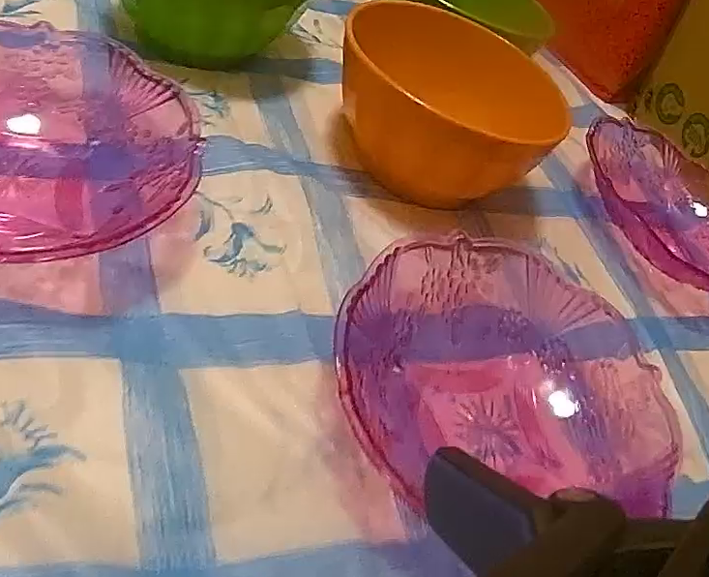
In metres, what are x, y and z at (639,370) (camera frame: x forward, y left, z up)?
(0.363, -0.154, -0.043)

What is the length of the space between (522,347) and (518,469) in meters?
0.073

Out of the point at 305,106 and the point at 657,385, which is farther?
the point at 305,106

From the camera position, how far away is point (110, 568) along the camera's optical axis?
22.7 cm

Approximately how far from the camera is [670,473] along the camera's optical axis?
12.35 inches

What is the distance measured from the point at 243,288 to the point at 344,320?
6.6 centimetres

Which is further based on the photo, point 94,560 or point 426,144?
point 426,144

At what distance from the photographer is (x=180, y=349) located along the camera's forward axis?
303 mm

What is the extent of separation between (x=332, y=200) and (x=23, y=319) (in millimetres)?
182

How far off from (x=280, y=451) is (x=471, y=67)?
0.311 metres

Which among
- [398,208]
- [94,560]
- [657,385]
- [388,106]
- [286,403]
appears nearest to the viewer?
[94,560]

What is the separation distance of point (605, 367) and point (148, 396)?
0.238 m

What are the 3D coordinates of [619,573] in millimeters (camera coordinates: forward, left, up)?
(92, -39, -39)

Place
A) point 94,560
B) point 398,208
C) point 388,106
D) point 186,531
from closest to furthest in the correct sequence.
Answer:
point 94,560, point 186,531, point 388,106, point 398,208

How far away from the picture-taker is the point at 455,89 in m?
0.485

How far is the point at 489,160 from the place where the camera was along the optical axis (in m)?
0.392

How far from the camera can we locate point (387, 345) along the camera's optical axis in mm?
341

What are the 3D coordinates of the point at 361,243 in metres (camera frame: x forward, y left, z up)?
(0.385, -0.004, 0.024)

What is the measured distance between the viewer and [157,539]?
0.242 m

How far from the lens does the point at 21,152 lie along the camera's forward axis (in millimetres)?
342

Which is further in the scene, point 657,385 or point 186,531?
point 657,385

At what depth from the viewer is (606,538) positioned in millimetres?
91

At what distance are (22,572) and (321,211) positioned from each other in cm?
24.0
